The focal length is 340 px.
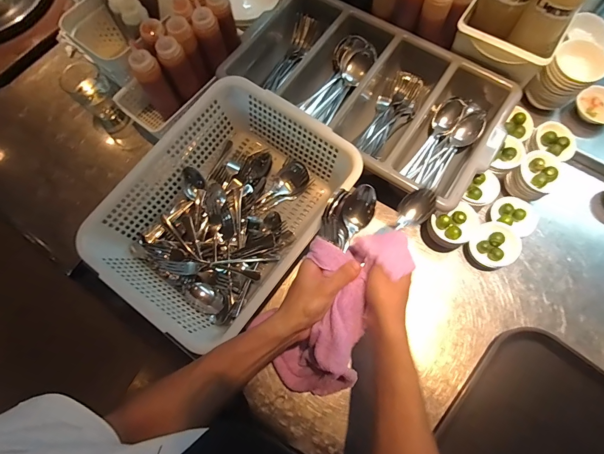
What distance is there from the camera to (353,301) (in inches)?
17.35

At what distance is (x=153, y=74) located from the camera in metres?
0.605

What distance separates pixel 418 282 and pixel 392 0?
53.2 cm

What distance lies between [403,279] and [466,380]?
25.0 cm

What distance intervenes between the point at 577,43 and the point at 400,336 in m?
0.597

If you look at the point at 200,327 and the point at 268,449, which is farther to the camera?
the point at 200,327

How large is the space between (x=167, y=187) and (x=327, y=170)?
28.8cm

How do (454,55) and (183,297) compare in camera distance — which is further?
(454,55)

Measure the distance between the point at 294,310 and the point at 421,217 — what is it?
21.9 centimetres

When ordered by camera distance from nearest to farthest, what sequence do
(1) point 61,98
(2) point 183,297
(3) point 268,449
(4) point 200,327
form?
(3) point 268,449 → (4) point 200,327 → (2) point 183,297 → (1) point 61,98

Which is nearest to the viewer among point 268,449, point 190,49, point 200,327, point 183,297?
point 268,449

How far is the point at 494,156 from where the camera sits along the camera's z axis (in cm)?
58.4

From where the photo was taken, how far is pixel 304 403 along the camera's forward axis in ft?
1.777

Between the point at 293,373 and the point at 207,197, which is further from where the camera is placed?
the point at 207,197

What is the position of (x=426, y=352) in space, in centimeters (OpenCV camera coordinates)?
(21.0, 21.2, 57.1)

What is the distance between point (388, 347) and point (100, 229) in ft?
1.544

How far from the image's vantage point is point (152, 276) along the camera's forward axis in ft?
1.868

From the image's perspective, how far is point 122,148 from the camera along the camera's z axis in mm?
724

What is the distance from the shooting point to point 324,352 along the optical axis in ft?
1.434

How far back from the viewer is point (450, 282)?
0.599 m

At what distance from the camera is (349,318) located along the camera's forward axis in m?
0.437

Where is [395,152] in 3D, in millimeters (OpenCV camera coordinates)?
(160, -126, 585)

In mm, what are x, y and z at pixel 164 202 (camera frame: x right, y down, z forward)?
(-250, -44, 617)
